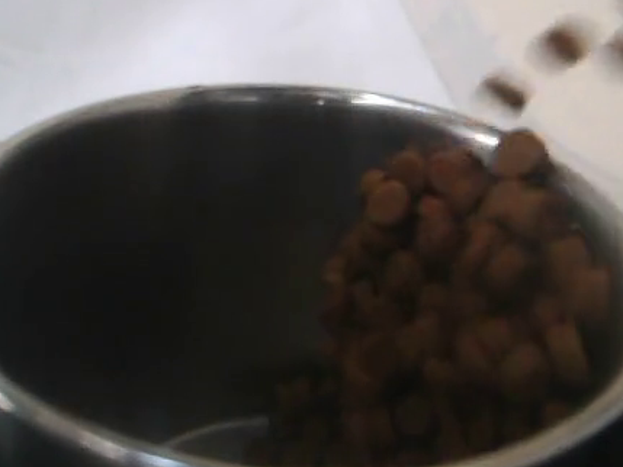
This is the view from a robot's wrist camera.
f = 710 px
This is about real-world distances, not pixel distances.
Judging from the image, how far is the point at [388, 34] from the point at [54, 241]?
Answer:
approximately 31.3 cm
Estimate the camera's range to the point at [411, 144].
Answer:
approximately 13.4 cm
Are the camera and the point at [54, 241] less than 6 cm apart?
Answer:
no
Please tell me the depth of the point at [129, 240] as seen from the camera.
Answer:
approximately 13.4 cm
Of the point at [176, 71] and the point at [144, 211], which is a longer way from the camera?
Answer:
the point at [176, 71]
By how much does the camera's distance to the point at [388, 34] exceed its distance to the point at [9, 287]?
Answer:
approximately 28.6 cm
If I drew a straight line from the point at [9, 287] to the point at [129, 240], how long would it be?
Answer:
approximately 2.5 cm
